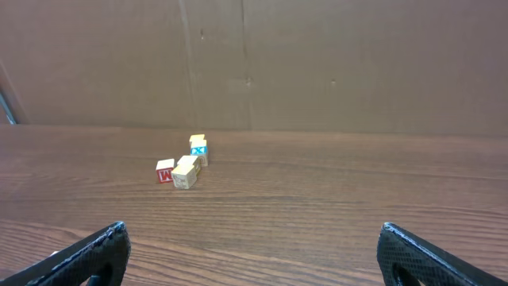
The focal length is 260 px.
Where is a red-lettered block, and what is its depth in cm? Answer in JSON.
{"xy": [164, 168], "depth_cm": 45.4}
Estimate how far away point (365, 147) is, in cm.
53.6
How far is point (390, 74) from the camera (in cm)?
53.3
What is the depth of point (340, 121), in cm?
59.9
